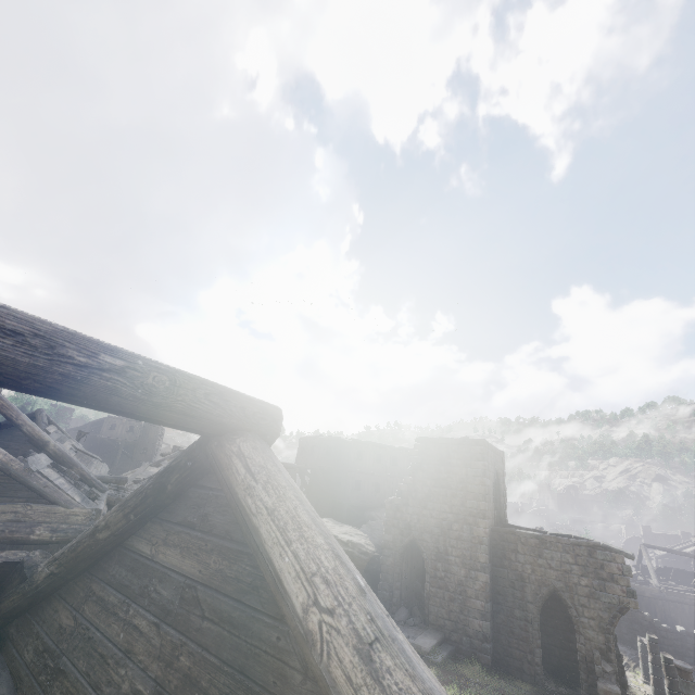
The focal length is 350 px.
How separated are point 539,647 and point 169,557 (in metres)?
21.4

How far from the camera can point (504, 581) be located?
18.0m

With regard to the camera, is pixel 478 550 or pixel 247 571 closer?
pixel 247 571

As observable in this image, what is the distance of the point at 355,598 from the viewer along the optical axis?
1765mm

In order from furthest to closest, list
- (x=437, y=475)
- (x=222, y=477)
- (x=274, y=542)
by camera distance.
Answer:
(x=437, y=475), (x=222, y=477), (x=274, y=542)

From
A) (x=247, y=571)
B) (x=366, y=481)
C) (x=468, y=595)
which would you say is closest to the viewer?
(x=247, y=571)

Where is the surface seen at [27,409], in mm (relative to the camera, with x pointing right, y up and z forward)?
(-48259, -9422, 52438)

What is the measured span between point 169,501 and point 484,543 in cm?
1952

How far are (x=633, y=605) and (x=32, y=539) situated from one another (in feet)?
73.5

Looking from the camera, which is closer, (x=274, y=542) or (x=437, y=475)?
(x=274, y=542)

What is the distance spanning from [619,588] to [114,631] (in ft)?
68.8

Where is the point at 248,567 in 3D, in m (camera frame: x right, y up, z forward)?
(-0.64, -1.41, 2.23)

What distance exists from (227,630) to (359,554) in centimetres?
2058

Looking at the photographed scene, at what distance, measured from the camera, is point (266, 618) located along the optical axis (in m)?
2.00

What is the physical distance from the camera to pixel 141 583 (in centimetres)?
280

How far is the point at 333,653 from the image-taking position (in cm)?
155

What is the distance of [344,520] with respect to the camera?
103 ft

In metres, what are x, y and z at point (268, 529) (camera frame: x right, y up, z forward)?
(-0.47, -1.10, 2.09)

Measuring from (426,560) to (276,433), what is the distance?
66.3ft

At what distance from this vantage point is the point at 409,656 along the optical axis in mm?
1587

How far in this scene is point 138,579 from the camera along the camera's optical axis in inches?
112

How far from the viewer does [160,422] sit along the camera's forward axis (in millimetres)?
2537

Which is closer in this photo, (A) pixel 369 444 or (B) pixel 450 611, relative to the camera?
(B) pixel 450 611
